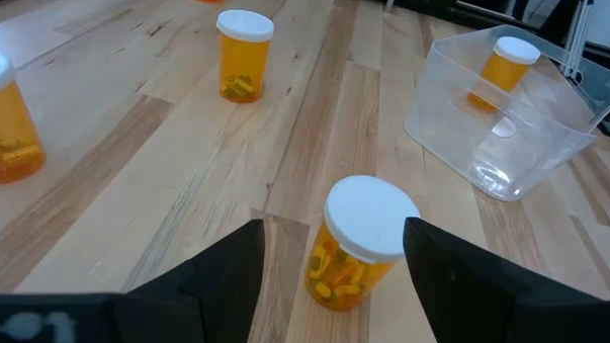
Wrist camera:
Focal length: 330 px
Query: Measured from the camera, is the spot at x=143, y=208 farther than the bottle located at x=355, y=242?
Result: Yes.
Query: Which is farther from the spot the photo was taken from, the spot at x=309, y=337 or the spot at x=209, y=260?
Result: spot at x=309, y=337
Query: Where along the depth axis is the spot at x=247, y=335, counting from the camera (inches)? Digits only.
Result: 3.4
